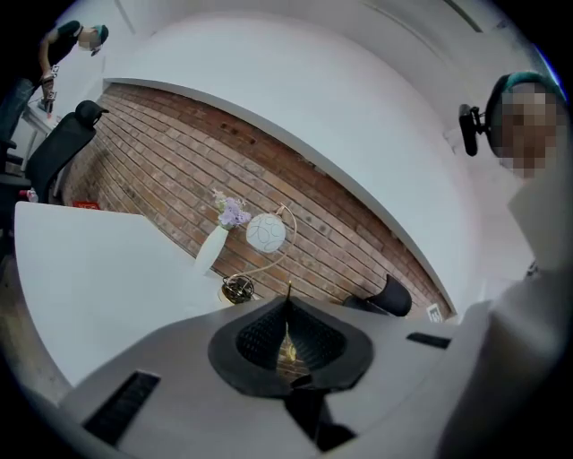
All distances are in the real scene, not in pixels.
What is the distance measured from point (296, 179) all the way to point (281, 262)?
1.326ft

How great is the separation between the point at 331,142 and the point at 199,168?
629mm

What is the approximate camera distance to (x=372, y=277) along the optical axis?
0.72m

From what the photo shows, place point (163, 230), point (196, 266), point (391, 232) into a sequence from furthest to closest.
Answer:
point (391, 232) → point (163, 230) → point (196, 266)

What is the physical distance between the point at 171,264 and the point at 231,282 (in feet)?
0.80

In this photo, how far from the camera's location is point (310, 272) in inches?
25.61

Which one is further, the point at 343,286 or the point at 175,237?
the point at 343,286

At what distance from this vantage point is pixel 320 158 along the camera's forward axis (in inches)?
21.04

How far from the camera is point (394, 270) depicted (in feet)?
2.45

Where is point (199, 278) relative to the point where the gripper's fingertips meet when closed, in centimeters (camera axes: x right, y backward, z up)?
(-35.2, -34.7, -13.9)

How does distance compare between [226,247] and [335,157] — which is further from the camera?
[226,247]

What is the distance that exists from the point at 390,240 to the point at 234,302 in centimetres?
91.4

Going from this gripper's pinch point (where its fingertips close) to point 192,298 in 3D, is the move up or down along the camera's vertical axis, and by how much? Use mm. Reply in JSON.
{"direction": "down", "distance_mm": 163}

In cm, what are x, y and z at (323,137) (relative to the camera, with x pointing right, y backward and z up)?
(15.6, -50.4, 39.2)

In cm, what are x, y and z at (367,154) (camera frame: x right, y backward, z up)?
(38.0, -53.9, 35.4)

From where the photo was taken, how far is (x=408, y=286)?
78.1 centimetres

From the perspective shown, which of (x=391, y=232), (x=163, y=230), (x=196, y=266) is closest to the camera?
(x=196, y=266)

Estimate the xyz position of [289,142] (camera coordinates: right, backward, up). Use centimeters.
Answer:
(1.1, -54.7, 39.2)

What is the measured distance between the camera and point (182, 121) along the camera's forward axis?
0.54 meters

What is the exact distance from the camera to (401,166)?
1.902 ft

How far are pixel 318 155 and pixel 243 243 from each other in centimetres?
50.7

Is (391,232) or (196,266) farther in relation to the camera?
(391,232)

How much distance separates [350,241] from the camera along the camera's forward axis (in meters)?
0.68

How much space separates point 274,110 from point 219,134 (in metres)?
0.31

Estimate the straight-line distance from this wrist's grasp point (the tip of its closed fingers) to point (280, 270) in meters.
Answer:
0.54

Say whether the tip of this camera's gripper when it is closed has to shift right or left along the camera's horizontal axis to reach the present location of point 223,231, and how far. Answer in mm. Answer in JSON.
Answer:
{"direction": "left", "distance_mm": 251}

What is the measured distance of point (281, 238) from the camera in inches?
17.29
